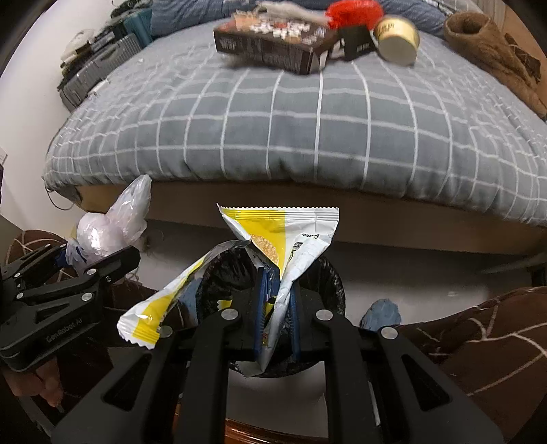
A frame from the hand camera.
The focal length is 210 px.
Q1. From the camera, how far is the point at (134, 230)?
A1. The camera is separated from the point at (134, 230) by 14.5 cm.

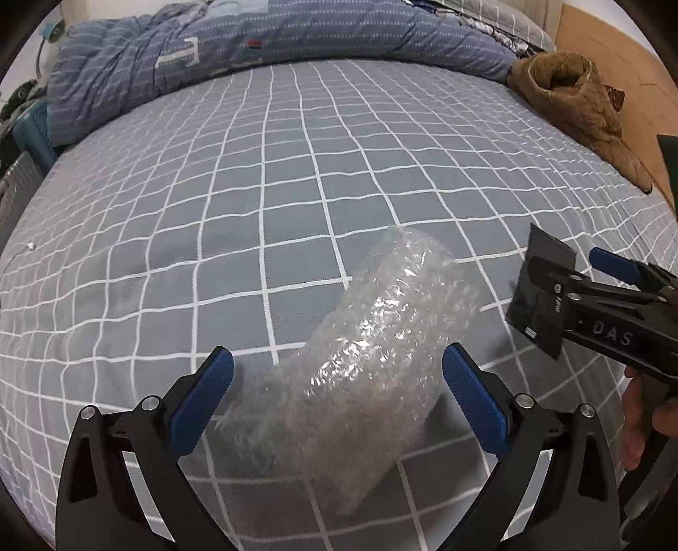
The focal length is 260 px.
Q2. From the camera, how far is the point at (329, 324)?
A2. The camera is separated from the point at (329, 324) by 15.0 cm.

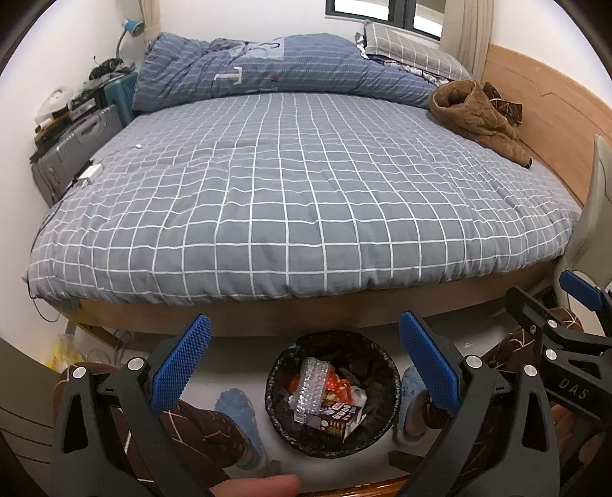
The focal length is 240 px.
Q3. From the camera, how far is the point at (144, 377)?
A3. The camera is separated from the point at (144, 377) by 6.1 cm.

